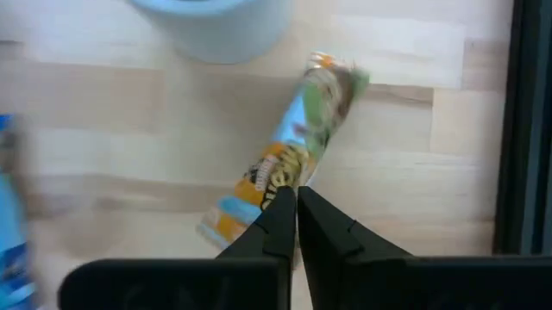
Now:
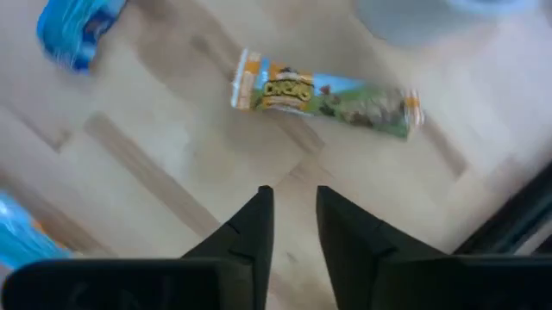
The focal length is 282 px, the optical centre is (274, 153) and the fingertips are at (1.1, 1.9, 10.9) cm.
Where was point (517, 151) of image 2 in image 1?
[468, 34]
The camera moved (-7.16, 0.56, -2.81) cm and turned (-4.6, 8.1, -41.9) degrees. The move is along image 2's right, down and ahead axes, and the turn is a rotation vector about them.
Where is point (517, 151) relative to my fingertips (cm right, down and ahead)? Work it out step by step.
Same point in image 1: (468, 34)
Lens distortion: small
With the camera's turn undone = (468, 34) rotated by (4.6, -8.1, 41.9) degrees = (453, 158)
Parallax in x = 453 - 517 = -64 px
Pixels from centre = 453 - 274 = 179 px
Depth = (focal length * move right - pixels from centre * move ahead) / parallax = (282 * (-7.16) - 179 * (-2.81)) / (-64) = (-2019.12 - (-502.99)) / (-64) = -1516.13 / (-64) = 23.7 cm
Right of the camera ≈ 20.8 cm
Down from the camera ≈ -0.2 cm
Offset = (right, down, depth) - fingertips = (20.8, -0.2, 23.7) - (1.1, 1.9, 10.9) = (19.7, -2.1, 12.8) cm
Is that point where the fingertips would close? no
